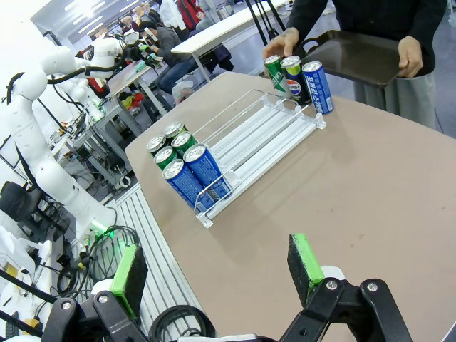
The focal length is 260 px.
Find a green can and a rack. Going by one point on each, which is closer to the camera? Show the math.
Green can: at (184, 140), depth: about 56.5 cm
Rack: at (251, 140), depth: about 68.3 cm
Depths: 56.5 < 68.3
Closer to the camera: green can
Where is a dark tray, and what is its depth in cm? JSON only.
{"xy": [363, 58], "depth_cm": 63.8}
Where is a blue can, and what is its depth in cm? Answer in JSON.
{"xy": [314, 74], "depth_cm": 55.6}
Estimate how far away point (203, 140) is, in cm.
80.7
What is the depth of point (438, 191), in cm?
35.6
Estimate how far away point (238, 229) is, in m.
0.519
